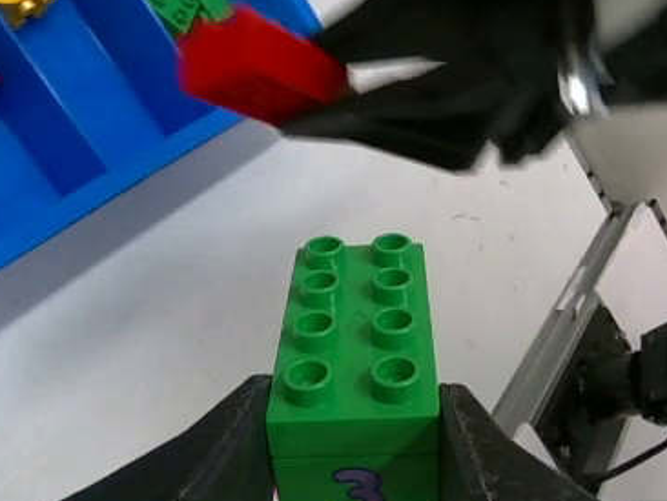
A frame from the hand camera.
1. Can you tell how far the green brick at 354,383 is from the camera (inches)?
Approx. 5 inches
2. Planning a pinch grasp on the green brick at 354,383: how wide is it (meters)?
Approx. 0.03 meters
